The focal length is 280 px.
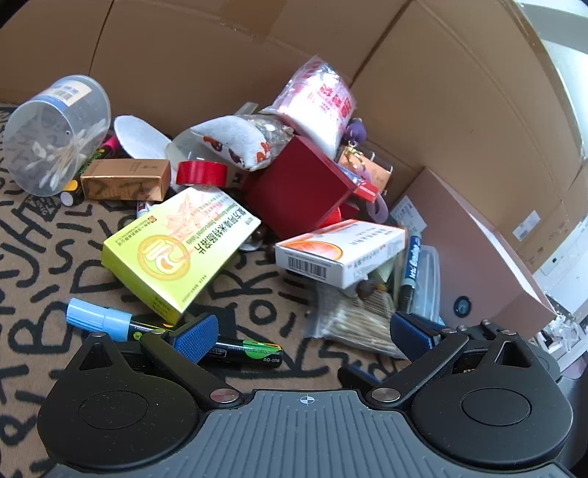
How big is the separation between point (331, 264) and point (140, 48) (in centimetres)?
33.1

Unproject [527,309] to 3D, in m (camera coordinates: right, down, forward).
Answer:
(0.282, 0.075, 0.257)

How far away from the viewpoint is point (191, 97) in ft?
0.92

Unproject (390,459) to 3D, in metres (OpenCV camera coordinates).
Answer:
(0.016, 0.040, 0.039)

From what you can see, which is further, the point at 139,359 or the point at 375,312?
the point at 375,312

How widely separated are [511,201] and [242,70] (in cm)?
59.4

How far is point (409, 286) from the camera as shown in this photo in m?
0.25

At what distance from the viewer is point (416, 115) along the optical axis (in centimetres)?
34.6

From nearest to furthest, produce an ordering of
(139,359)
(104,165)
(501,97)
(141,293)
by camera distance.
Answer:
(139,359)
(141,293)
(104,165)
(501,97)

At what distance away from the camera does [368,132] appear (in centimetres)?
36.0

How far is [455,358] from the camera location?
77mm

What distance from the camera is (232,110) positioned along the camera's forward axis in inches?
11.94

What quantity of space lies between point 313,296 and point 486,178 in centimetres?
43.8

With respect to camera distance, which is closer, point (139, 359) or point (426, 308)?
point (139, 359)

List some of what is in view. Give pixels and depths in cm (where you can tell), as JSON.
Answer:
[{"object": "yellow-green medicine box", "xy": [180, 254], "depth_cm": 16.5}, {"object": "light-blue cap", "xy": [110, 322], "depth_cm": 12.1}, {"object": "gold box", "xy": [125, 178], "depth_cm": 18.5}, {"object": "red box", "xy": [298, 188], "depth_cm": 24.0}, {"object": "patterned mat", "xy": [48, 235]}, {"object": "tipped clear swab cup", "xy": [55, 129]}]

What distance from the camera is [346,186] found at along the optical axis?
8.84 inches

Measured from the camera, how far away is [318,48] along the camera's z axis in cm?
27.1

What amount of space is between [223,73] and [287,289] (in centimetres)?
26.1
